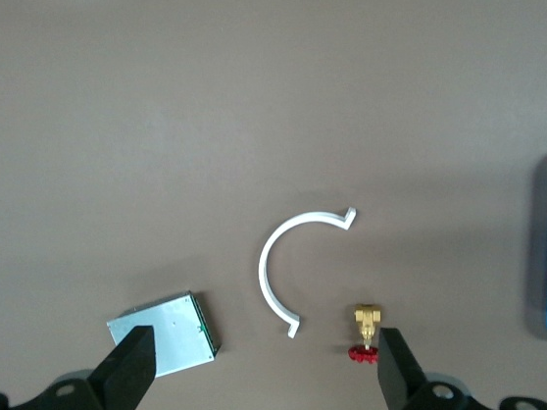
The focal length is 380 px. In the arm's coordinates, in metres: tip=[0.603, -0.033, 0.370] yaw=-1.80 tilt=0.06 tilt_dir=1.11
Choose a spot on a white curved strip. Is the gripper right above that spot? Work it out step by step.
White curved strip: pixel (314, 217)
Where the gripper would land: (299, 228)
Gap right in the picture ≈ 0.021 m
Gap up in the picture ≈ 0.018 m
Picture right, in the arm's axes = (cos(yaw), sin(yaw)) = (cos(-1.80), sin(-1.80)) = (-0.227, -0.974)
Picture up, in the arm's axes = (-sin(yaw), cos(yaw)) = (0.974, -0.227)
Move = gap right × picture right + gap up × picture up = 0.021 × (-0.227, -0.974) + 0.018 × (0.974, -0.227) = (0.013, -0.025) m
Goal = tip + move = (0.603, -0.033) + (0.013, -0.025) = (0.616, -0.058) m
Length of the move = √(0.013² + (-0.025)²) = 0.028 m
Lined up (within 0.02 m)? 0.028 ≥ 0.02, so no
